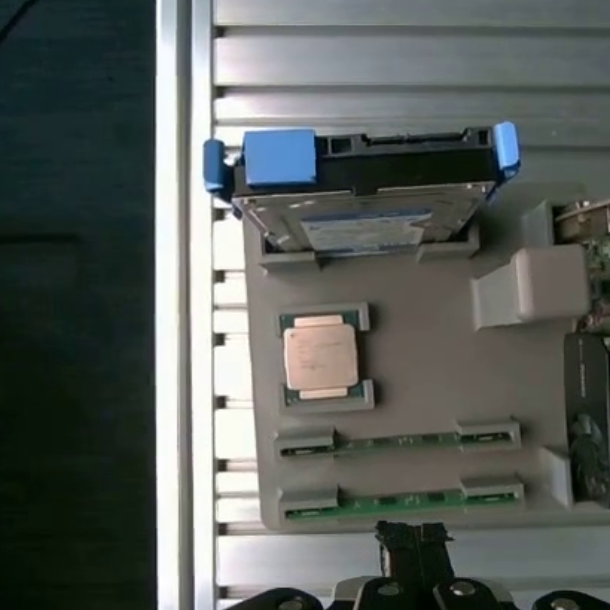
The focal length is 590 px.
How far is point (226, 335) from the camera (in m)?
0.38
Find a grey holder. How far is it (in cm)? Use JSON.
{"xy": [363, 395], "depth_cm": 35.4}
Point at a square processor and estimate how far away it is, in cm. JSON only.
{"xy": [322, 359], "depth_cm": 35.0}
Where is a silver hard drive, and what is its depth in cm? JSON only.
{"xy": [357, 194], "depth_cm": 22.1}
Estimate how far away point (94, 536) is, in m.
1.17
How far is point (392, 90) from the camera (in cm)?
38.5
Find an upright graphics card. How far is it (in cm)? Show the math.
Location: (603, 403)
Edges: (596, 335), (604, 506)
Apparent size = √((604 - 596)² + (506 - 335)²) = 171 px
Actual size ≈ 9.0 cm
Depth = focal length · actual size / apparent size = 590 · 9.0 / 171 = 31.1 cm
